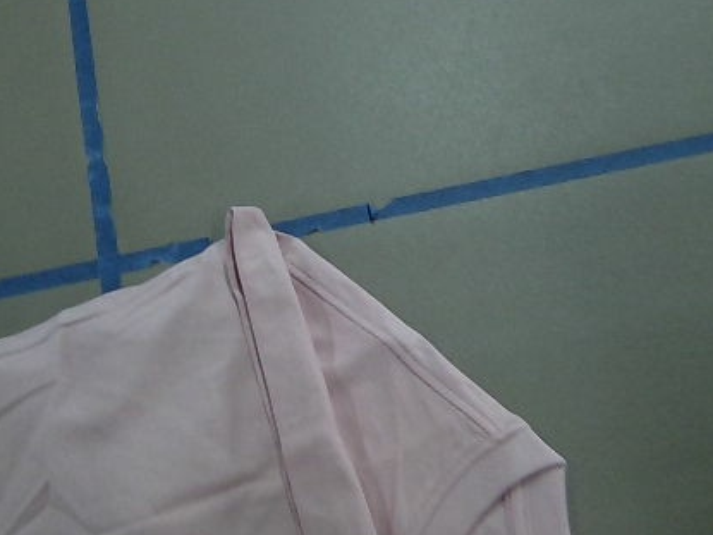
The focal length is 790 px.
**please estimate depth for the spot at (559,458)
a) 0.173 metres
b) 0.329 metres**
b

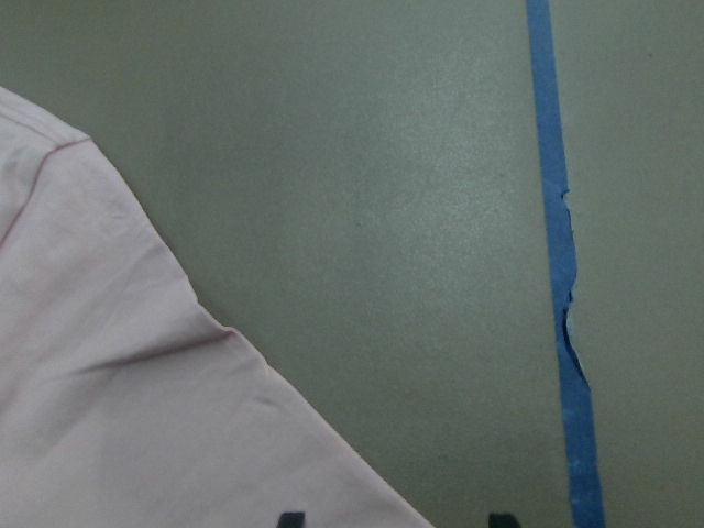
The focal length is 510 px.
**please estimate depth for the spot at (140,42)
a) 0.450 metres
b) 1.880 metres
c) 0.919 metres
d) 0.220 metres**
d

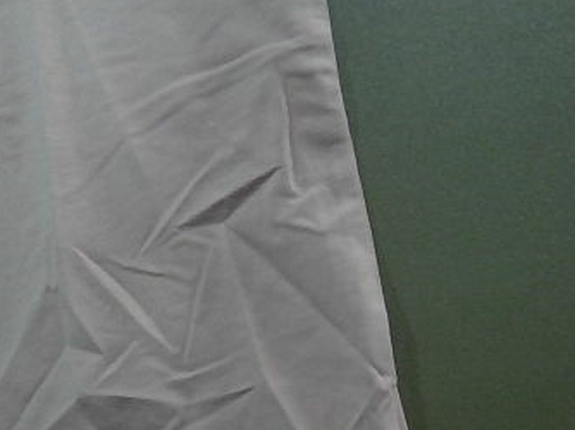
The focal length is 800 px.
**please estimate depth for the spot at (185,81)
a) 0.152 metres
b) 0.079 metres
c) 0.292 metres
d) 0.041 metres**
c

